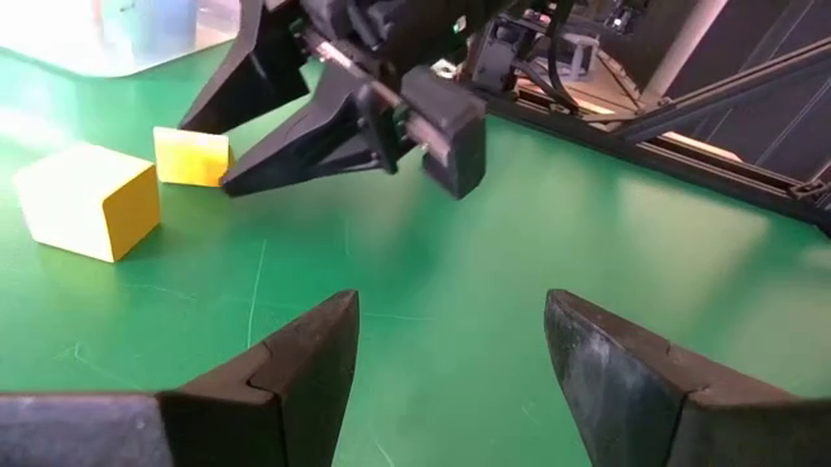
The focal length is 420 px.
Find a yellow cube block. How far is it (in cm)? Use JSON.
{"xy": [87, 188], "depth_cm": 14.0}
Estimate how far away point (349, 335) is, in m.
0.093
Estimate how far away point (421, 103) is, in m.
0.146
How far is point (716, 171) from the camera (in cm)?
40.5
